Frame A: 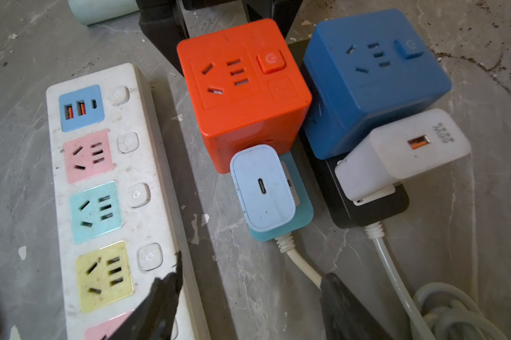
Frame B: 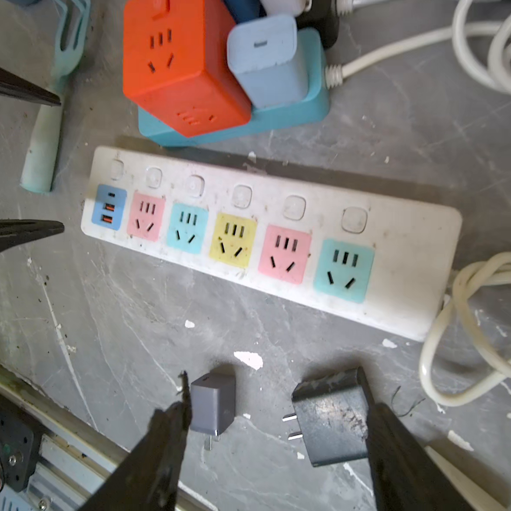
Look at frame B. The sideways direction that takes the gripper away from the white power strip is left.
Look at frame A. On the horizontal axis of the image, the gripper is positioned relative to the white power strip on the right.
